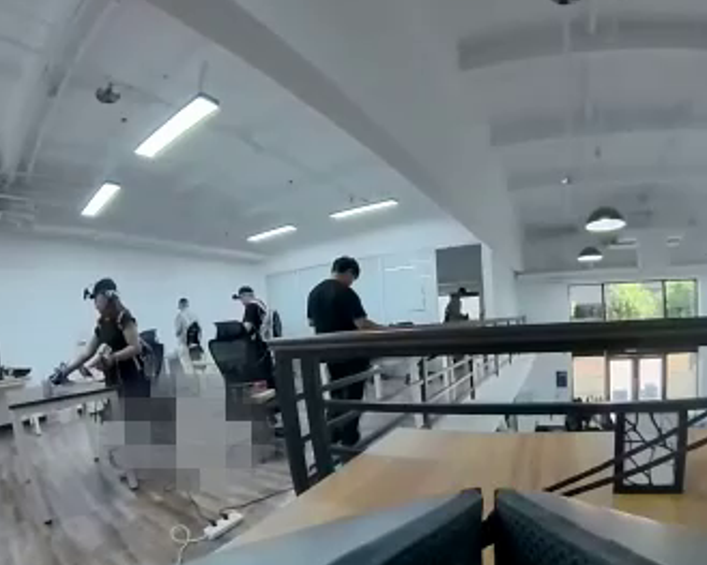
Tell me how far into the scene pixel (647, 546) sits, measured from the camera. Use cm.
It's roughly 3.4 cm from the lens.

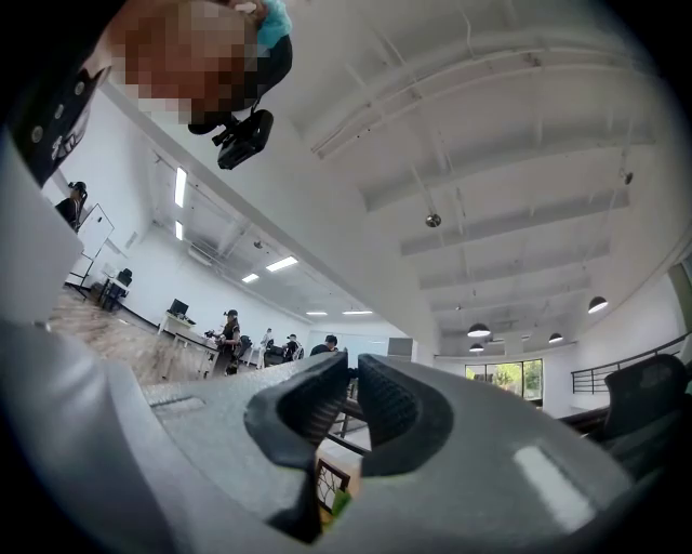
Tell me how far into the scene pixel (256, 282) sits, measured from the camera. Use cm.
It's roughly 553.4 cm from the lens.

